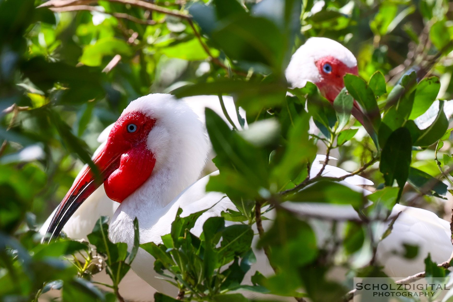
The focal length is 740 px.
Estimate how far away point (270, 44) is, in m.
0.512
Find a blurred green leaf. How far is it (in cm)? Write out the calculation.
Pixel: (328, 194)
Opposite edges: (287, 196), (362, 195)
Span in pixels = √((362 - 287)² + (196 - 195)²) = 75 px
Physical span ≈ 5.5 cm
Depth = focal length · physical span / span in pixels = 740 · 5.5 / 75 = 54.3 cm
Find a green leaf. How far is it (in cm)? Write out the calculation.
Pixel: (237, 152)
Opposite edges: (205, 111), (267, 186)
Span in pixels = √((267 - 205)² + (186 - 111)²) = 97 px
Physical span ≈ 7.2 cm
Depth = focal length · physical span / span in pixels = 740 · 7.2 / 97 = 54.9 cm
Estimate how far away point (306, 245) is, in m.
0.541
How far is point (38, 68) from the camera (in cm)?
54.9
